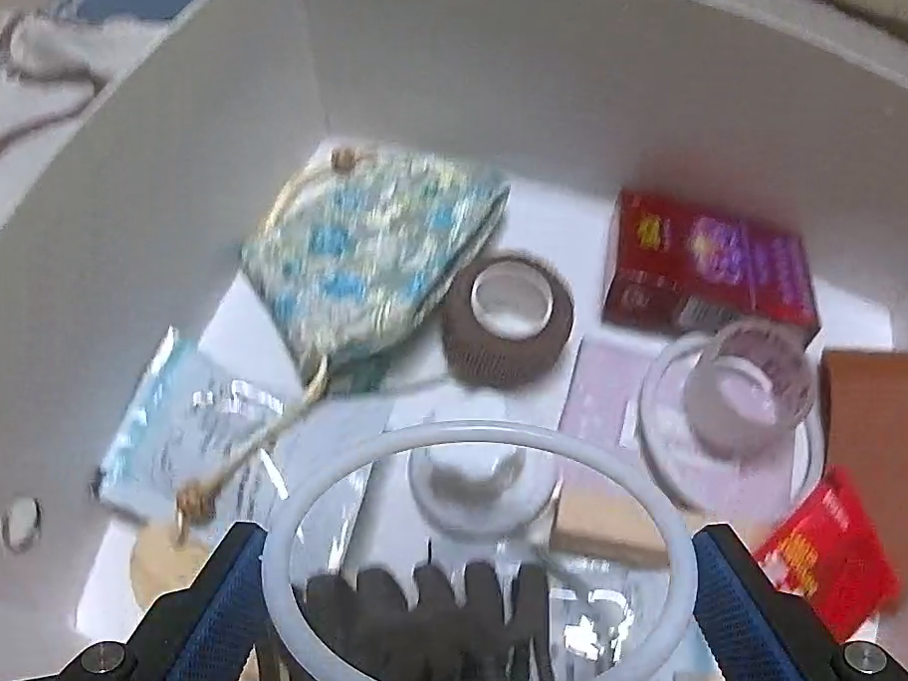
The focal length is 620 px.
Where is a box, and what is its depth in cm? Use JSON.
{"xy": [686, 265], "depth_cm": 22.4}
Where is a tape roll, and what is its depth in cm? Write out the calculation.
Pixel: (509, 310)
Endpoints: (507, 253), (507, 387)
Size in pixels = 387 - 253 = 134 px
Physical size ≈ 4.9 cm
Distance = focal length * physical size / size in pixels = 620 * 4.9 / 134 = 22.7 cm
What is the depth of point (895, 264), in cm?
23.1
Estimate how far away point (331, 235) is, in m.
0.244
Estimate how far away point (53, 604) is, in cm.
16.7
